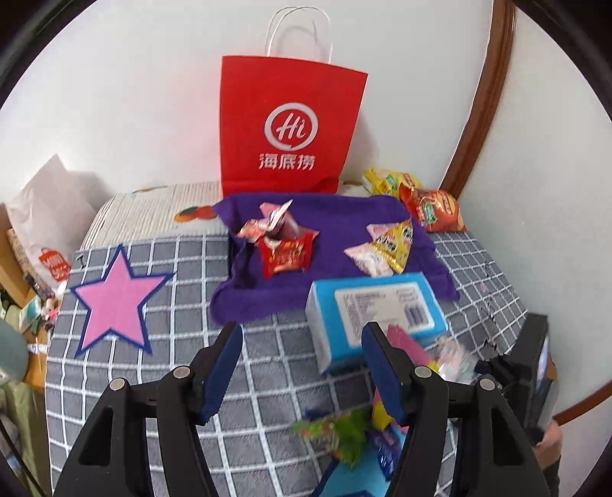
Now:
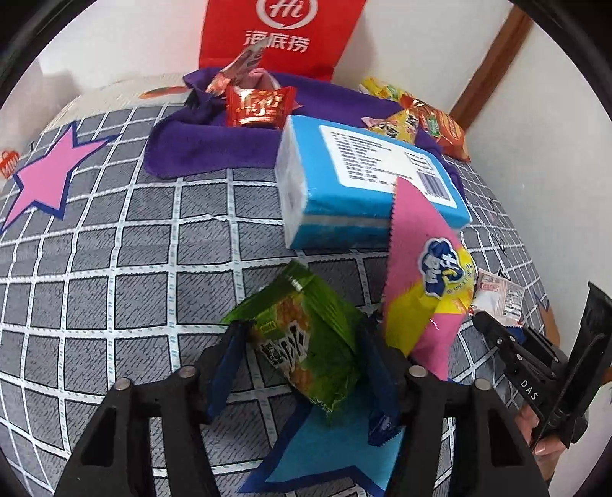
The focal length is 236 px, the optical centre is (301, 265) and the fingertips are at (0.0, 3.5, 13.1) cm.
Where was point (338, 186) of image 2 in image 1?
[348, 348]
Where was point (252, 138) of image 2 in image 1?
[288, 296]
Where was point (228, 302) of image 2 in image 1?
[290, 411]
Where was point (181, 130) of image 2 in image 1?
[235, 295]
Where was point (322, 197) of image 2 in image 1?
[339, 356]
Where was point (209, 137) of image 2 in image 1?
[256, 298]
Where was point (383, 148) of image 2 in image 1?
[380, 296]
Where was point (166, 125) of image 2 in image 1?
[223, 290]
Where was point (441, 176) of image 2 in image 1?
[425, 298]
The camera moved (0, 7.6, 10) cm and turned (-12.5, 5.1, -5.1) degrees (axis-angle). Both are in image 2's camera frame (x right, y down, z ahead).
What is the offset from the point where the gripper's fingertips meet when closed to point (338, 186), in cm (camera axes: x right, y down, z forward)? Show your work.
In image 1: (348, 348)
Lens distortion: too large to triangulate
Depth by eye ≈ 12.3 cm
Right of the camera ≈ 2.0 cm
Down from the camera ≈ -4.3 cm
From the fingertips = (right, down, depth) − fingertips = (2.0, -4.3, 12.3) − (0.0, 3.5, 13.1) = (2.0, -7.8, -0.8) cm
Between the fingers? no
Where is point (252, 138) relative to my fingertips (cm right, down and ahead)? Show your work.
In image 1: (288, 296)
Lens distortion: too large to triangulate
Depth by eye ≈ 16.7 cm
Right of the camera ≈ -4.0 cm
Down from the camera ≈ -10.2 cm
From the fingertips = (right, down, depth) − fingertips = (-4.0, -10.2, 16.7) − (0.0, 3.5, 13.1) = (-4.0, -13.7, 3.6) cm
Between the fingers? no
